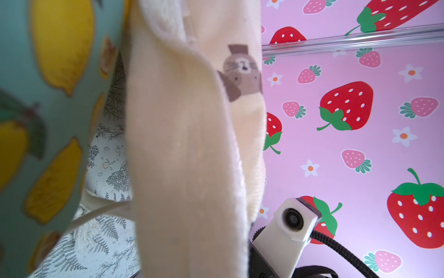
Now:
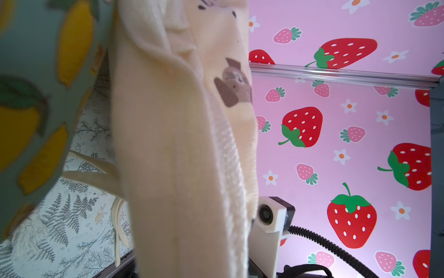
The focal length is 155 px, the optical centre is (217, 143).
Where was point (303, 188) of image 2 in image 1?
[352, 178]
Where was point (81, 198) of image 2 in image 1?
[124, 197]
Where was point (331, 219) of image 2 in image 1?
[394, 213]
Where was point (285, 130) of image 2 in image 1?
[324, 113]
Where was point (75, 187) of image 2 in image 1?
[119, 186]
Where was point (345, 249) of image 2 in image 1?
[417, 249]
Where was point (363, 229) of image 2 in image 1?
[442, 224]
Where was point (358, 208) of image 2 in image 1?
[433, 198]
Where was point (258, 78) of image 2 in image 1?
[287, 59]
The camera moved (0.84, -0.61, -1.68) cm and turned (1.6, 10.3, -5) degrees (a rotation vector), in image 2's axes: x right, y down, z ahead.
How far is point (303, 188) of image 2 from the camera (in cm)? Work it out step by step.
Match in image 1: (352, 178)
Lens distortion: small
Without the rotation = (352, 178) rotated by (-1.6, -10.3, 5) degrees = (307, 187)
Parallax in x = 307 − 303 = 4 px, too small to triangulate
Estimated depth ≈ 64.8 cm
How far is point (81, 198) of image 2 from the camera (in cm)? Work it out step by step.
Match in image 1: (124, 197)
Lens distortion: small
Without the rotation = (124, 197) rotated by (-1.6, -10.3, 5) degrees = (74, 199)
Parallax in x = 74 − 81 = -7 px, too small to triangulate
Estimated depth ≈ 23.7 cm
